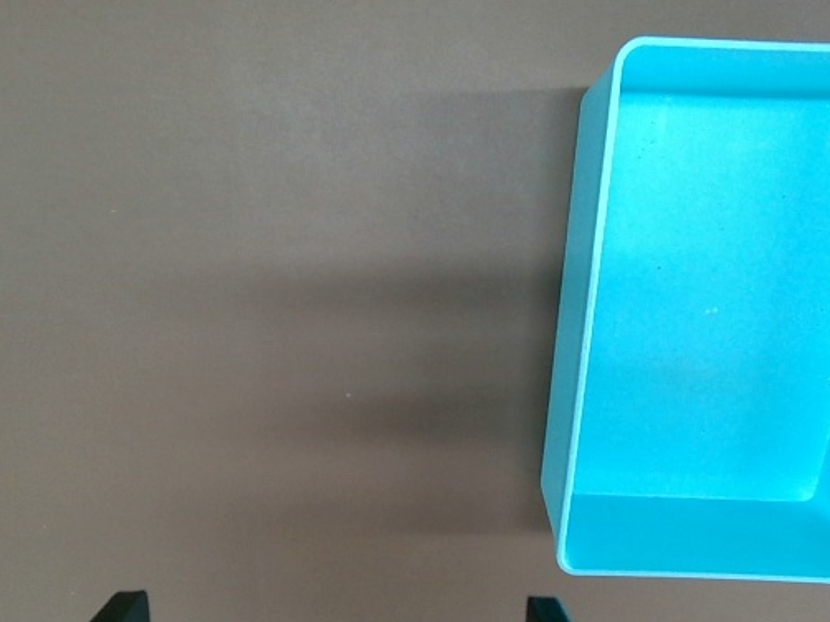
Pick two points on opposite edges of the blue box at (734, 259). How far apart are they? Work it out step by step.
Actual span ≈ 32.0 cm
Endpoints: (724, 576), (742, 42)
Span in the image = √((742 − 724)² + (576 − 42)²) = 534 px
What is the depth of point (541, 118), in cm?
43.6
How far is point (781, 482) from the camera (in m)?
0.505
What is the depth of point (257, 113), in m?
0.439
